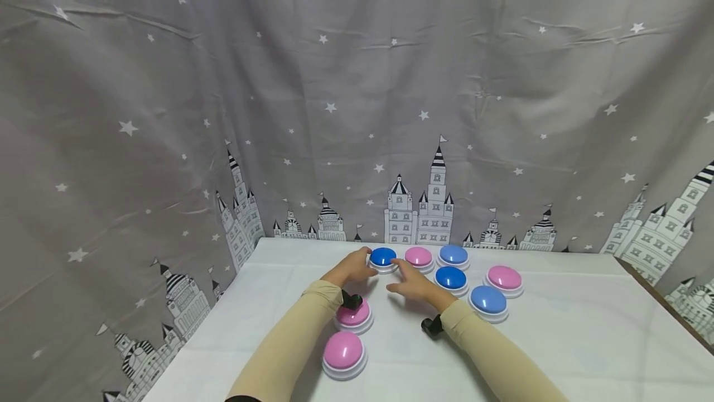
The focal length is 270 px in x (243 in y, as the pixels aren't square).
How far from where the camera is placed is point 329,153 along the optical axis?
26.50 inches

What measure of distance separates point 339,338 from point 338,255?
0.954 ft

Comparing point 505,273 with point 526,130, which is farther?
point 505,273

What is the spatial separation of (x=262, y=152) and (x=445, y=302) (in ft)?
1.968

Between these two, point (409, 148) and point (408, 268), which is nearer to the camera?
point (408, 268)

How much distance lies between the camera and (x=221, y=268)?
0.652 meters

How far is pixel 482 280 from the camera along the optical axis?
2.126ft

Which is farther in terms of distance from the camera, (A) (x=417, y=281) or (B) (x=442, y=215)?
(B) (x=442, y=215)

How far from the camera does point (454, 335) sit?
0.481 m

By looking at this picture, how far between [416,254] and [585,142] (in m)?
0.464

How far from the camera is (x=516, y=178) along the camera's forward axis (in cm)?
63.8

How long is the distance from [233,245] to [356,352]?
1.399 feet

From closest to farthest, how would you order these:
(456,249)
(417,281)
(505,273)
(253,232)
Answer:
(417,281)
(505,273)
(456,249)
(253,232)

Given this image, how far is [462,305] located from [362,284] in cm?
25.9

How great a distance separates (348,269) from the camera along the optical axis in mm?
569

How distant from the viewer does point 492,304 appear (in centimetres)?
58.0

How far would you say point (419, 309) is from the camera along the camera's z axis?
594 millimetres

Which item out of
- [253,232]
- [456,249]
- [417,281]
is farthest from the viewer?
[253,232]

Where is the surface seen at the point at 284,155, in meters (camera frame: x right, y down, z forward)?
(-0.218, -0.131, 0.699)

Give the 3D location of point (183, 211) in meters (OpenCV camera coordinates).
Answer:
(-0.348, 0.023, 0.507)

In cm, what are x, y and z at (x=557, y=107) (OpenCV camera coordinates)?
(38.0, -21.0, 54.3)

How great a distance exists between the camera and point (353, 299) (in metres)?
0.541

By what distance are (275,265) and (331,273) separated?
0.272 metres
